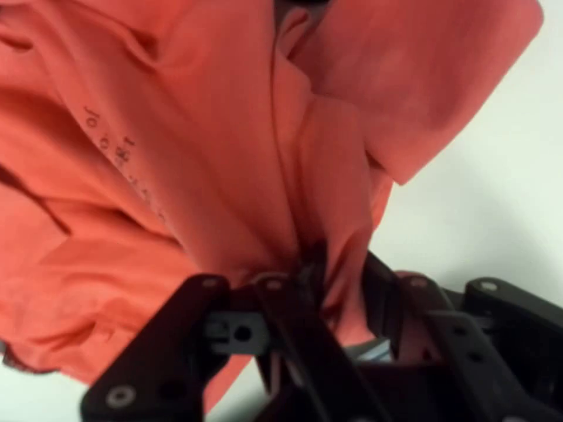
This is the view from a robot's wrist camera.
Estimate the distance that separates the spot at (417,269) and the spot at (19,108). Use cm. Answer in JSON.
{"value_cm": 30.9}
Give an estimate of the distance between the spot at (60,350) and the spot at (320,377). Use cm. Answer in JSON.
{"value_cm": 31.0}
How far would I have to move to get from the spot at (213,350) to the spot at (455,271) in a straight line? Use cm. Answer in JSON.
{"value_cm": 31.8}
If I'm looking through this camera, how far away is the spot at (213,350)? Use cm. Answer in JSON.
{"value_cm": 10.3}
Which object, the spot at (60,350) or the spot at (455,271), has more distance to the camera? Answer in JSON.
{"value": "spot at (455,271)"}
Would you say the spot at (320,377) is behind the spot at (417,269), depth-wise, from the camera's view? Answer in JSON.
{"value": false}
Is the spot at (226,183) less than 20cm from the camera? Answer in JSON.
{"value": true}
